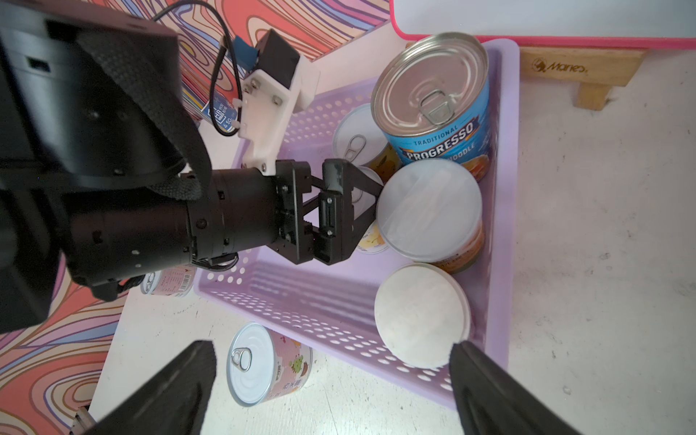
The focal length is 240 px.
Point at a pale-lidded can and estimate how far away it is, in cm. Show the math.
Pixel: (422, 312)
Opposite edges: (391, 351), (452, 277)
Span in the image = sqrt((452 - 391)**2 + (351 - 277)**2) = 96 px
True span ~ 6.7 cm
Depth = focal length * true span / span in the image = 240 * 6.7 / 96 = 16.8 cm
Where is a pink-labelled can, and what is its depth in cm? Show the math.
Pixel: (263, 365)
Opposite edges: (228, 355), (300, 387)
Span in the image = sqrt((300 - 228)**2 + (387 - 355)**2) = 79 px
True span ~ 8.9 cm
Depth = focal length * true span / span in the image = 240 * 8.9 / 79 = 27.0 cm
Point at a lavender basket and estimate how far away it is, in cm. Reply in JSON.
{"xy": [301, 301], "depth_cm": 32.8}
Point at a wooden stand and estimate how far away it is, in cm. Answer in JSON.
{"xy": [579, 72], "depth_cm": 19.1}
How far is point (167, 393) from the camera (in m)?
0.070
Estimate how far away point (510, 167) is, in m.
0.166
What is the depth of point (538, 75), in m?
0.211
